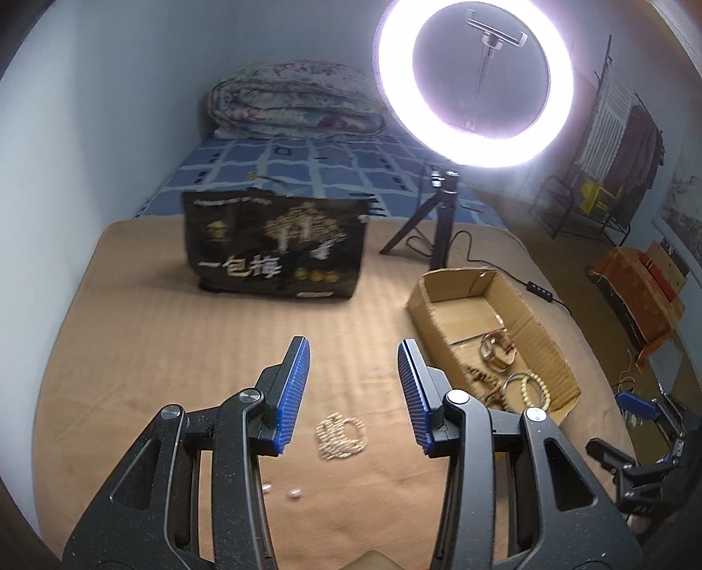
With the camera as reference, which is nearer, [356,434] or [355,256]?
[356,434]

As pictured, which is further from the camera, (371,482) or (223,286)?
(223,286)

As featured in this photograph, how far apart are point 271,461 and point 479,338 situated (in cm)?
32.3

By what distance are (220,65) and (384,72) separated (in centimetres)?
108.6

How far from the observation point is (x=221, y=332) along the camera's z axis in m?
0.31

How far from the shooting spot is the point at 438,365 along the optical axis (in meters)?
0.32

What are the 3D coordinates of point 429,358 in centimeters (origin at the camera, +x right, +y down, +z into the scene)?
(10.1, 10.8, 33.4)

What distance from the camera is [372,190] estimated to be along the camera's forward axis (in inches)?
27.69

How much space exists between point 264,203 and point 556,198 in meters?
2.01

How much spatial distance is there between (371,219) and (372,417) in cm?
39.8

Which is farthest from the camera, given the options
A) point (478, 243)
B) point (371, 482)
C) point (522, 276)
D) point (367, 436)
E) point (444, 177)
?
point (478, 243)

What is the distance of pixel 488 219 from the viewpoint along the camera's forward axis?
0.71 metres

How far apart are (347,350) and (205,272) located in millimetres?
216

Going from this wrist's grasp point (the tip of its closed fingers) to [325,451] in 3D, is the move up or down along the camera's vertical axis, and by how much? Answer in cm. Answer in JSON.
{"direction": "down", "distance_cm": 14.3}

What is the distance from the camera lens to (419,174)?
0.87 metres

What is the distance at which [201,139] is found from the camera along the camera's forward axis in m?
0.84

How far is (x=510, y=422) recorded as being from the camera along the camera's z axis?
6.7cm

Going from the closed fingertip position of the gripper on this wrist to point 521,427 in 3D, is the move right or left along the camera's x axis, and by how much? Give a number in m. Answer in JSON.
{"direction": "right", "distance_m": 0.053}

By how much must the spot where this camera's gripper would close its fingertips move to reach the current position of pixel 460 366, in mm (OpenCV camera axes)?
(115, 61, 131)

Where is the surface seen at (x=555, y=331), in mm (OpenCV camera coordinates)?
(390, 106, 405)

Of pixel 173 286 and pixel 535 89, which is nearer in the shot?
pixel 535 89

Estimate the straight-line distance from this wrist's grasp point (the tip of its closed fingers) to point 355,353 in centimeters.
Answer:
20.5

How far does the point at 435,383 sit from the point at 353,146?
3.373 feet

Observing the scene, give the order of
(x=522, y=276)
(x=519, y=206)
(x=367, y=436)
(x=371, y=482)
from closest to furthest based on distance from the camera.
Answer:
(x=371, y=482) → (x=367, y=436) → (x=522, y=276) → (x=519, y=206)

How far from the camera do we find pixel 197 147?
2.640 feet

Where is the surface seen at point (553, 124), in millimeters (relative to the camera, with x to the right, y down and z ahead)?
(267, -202, 241)

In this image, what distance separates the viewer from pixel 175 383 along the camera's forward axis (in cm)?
24.5
